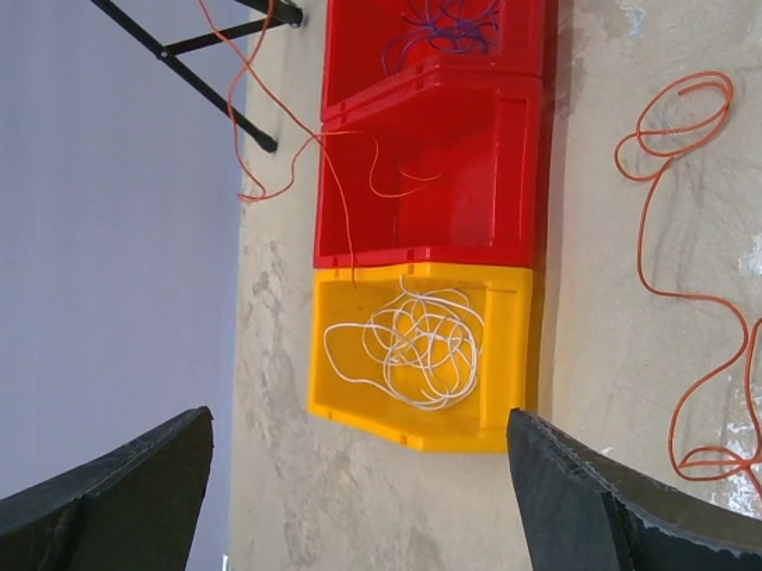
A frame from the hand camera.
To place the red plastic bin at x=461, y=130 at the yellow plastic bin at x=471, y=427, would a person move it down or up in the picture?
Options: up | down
down
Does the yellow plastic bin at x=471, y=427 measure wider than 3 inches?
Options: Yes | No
Yes
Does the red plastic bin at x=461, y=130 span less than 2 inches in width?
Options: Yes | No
No
